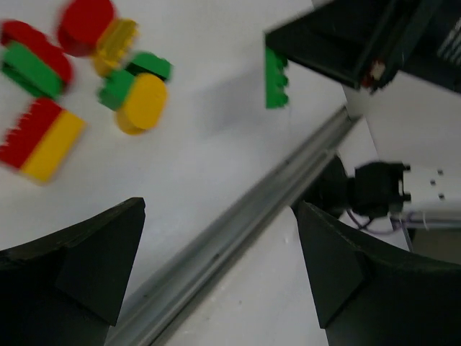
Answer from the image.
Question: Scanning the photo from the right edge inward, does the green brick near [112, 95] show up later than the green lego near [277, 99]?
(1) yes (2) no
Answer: (1)

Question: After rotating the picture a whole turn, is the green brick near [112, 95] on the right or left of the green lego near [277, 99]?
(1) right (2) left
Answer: (2)

